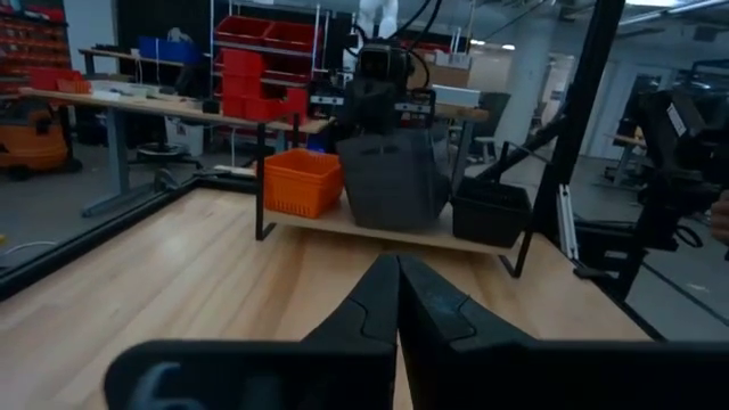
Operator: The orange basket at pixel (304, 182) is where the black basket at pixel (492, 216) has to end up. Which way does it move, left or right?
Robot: left
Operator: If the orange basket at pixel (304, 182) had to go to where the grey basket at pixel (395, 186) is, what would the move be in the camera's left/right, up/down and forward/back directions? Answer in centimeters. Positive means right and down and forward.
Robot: [+13.1, +0.7, -2.4]
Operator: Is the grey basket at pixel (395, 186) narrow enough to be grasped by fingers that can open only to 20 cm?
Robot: yes
